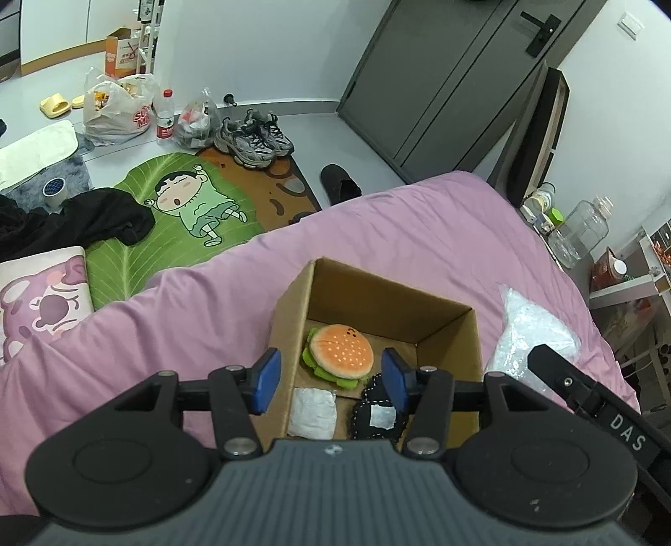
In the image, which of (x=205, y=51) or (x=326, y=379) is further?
(x=205, y=51)

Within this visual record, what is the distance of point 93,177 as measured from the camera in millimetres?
764

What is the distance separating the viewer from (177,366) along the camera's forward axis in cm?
22.6

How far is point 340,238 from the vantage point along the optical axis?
14.43 inches

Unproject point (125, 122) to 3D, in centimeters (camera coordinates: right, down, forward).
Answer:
(-72.6, -55.1, 81.8)

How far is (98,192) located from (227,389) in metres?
0.881

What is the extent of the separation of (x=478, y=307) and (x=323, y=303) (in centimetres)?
24.0

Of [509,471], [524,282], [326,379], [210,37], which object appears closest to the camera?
[509,471]

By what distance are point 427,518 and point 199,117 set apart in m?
1.149

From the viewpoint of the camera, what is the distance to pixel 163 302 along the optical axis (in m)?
0.248

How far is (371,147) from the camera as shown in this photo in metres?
1.418

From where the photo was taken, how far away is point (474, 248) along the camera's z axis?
45.9 cm

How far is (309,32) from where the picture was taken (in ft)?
3.179

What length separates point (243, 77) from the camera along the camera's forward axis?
3.312ft

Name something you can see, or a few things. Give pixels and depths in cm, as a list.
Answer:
- black heart cushion (378, 416): 25.2 cm
- cartoon floor mat (180, 210): 83.0 cm
- open cardboard box (294, 319): 20.7 cm
- plush burger (340, 351): 25.3 cm

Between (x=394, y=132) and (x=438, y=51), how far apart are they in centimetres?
45.2

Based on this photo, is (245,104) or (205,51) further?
(245,104)

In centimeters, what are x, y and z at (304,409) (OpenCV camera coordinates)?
(-2.1, 10.0, 22.6)
